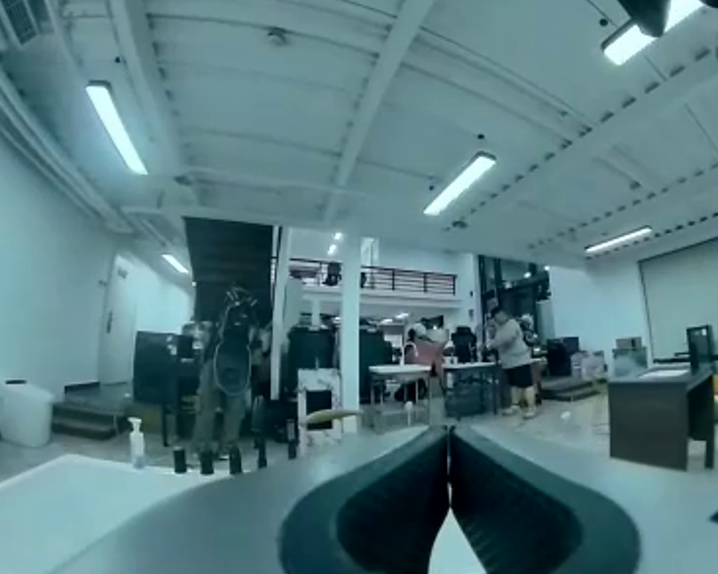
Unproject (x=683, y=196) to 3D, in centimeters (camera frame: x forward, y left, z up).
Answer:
(214.4, -390.4, 114.5)

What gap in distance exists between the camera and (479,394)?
13.320 feet

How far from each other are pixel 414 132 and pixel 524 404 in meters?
3.724

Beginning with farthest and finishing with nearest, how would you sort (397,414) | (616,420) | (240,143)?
(397,414), (240,143), (616,420)

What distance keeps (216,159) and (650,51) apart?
3.947m

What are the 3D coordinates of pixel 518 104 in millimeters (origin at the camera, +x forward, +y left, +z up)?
(1860, -1186, 1471)

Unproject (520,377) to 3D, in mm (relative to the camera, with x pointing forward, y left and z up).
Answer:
(3446, -2097, -1247)

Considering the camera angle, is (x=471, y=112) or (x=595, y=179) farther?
(x=595, y=179)

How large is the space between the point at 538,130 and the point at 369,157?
1638 millimetres

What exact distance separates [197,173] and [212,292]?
1884mm

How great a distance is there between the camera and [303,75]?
6.324 ft

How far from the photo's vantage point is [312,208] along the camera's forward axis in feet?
13.048

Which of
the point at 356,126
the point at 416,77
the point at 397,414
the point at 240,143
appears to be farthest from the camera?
the point at 397,414

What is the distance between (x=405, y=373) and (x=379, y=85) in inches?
121.80

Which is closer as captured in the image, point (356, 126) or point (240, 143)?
point (356, 126)

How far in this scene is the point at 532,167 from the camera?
258.0cm

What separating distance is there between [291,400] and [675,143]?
5159mm

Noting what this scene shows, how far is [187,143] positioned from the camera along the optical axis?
2.749 meters

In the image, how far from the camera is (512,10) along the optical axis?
1.163 m

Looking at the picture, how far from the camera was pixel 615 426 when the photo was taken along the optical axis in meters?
1.179

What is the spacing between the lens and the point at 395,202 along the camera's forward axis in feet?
12.143

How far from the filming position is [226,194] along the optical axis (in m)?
3.728

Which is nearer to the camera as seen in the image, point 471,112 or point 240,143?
point 471,112
